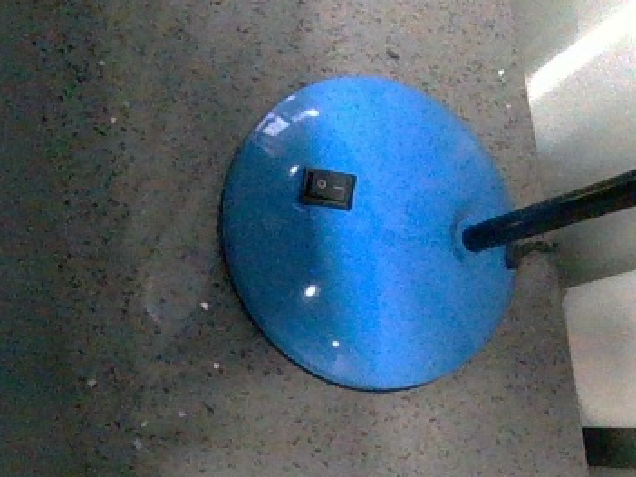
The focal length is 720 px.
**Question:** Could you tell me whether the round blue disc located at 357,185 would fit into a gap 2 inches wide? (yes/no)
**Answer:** no

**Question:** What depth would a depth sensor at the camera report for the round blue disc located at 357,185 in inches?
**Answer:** roughly 11.8 inches

